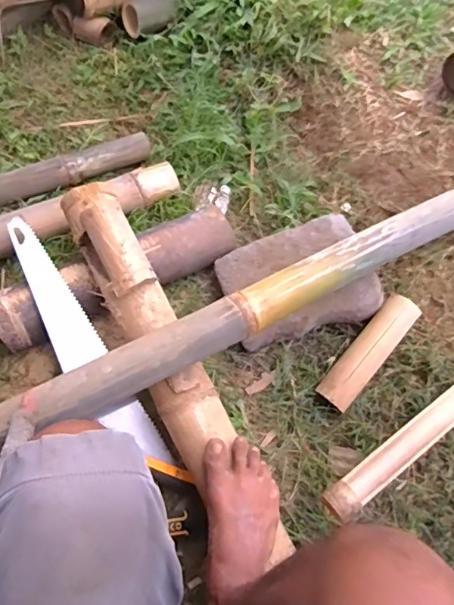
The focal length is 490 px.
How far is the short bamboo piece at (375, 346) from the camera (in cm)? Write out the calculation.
Endpoints: (409, 299), (328, 402)
Real size ≈ 21.6 cm
Apparent size = sqrt((409 - 328)^2 + (402 - 299)^2) = 131 px
Distance = focal length * real size / apparent size = 490 * 21.6 / 131 = 80.8 cm
